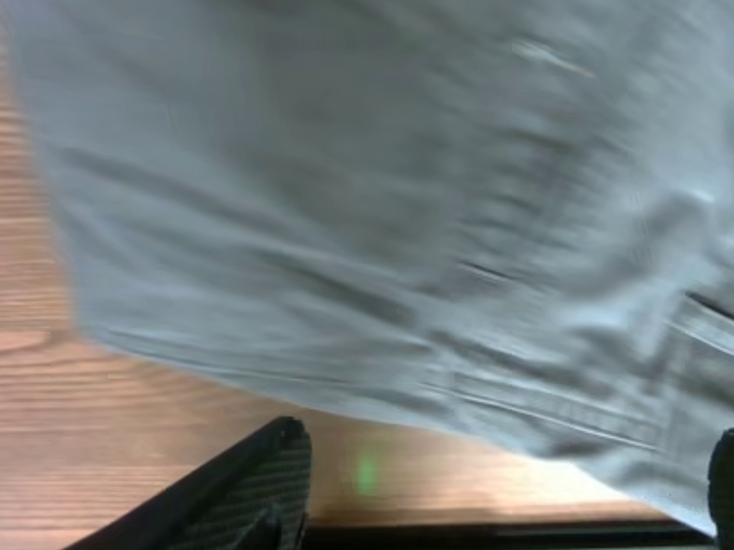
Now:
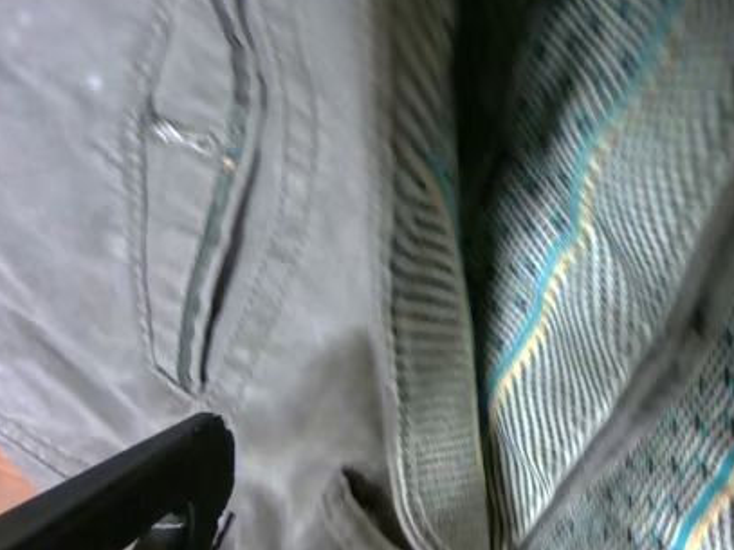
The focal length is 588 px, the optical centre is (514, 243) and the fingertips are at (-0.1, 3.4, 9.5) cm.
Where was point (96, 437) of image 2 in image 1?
[374, 339]
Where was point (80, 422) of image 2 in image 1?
[352, 332]
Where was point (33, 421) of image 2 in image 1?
[286, 345]
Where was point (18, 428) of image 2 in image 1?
[260, 357]
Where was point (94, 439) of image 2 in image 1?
[370, 341]
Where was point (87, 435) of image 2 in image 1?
[361, 340]
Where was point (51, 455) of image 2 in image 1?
[318, 369]
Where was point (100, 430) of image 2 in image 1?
[382, 331]
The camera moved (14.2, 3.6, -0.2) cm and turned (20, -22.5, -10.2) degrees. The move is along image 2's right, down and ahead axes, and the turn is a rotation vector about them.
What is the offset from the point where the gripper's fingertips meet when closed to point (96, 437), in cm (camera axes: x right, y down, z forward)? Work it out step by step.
Match in image 1: (374, 339)
Lens distortion: small
With the camera's turn undone = (374, 339) rotated by (-20, 22.5, 10.2) degrees = (570, 560)
Parallax in x = 570 - 96 = 474 px
Pixels from centre = 570 - 514 = 56 px
Depth = (focal length * move right - pixels from centre * move ahead) / parallax = (588 * 14.2 - 56 * (-0.2)) / 474 = (8349.6 - (-11.2)) / 474 = 8360.8 / 474 = 17.6 cm
Right of the camera ~ -12.7 cm
Down from the camera ~ 5.9 cm
Offset = (right, down, depth) - fingertips = (-12.7, 5.9, 17.6) - (-0.1, 3.4, 9.5) = (-12.6, 2.5, 8.1) cm
Is that point where the fingertips would close? no
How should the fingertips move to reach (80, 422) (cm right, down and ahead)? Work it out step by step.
Match in image 1: (352, 332)
Lens distortion: small
With the camera's turn undone = (352, 332) rotated by (-20, 22.5, 10.2) degrees = (550, 544)
Parallax in x = 550 - 80 = 470 px
Pixels from centre = 550 - 514 = 36 px
Depth = (focal length * move right - pixels from centre * move ahead) / parallax = (588 * 14.2 - 36 * (-0.2)) / 470 = (8349.6 - (-7.2)) / 470 = 8356.8 / 470 = 17.8 cm
Right of the camera ~ -13.3 cm
Down from the camera ~ 5.5 cm
Offset = (right, down, depth) - fingertips = (-13.3, 5.5, 17.8) - (-0.1, 3.4, 9.5) = (-13.2, 2.1, 8.3) cm
Is that point where the fingertips would close? no
